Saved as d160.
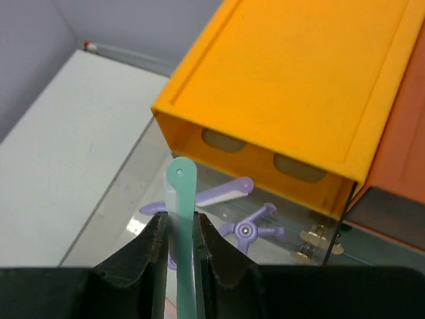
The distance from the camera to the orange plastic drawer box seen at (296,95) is 22 cm.
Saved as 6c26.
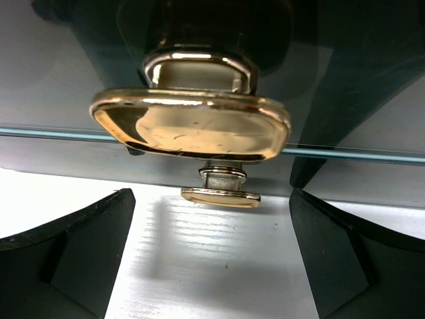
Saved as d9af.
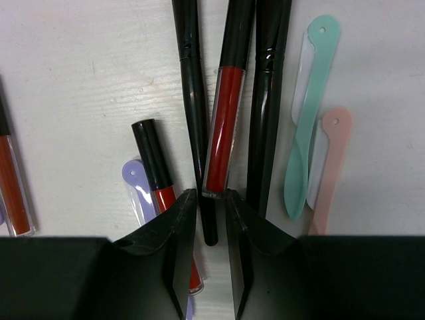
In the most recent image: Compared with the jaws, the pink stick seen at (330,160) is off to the right.
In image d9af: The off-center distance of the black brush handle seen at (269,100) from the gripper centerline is 3 cm right.
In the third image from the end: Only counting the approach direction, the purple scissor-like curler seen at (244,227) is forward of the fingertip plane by 4 cm.
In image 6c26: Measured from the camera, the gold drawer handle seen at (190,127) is 6 cm away.
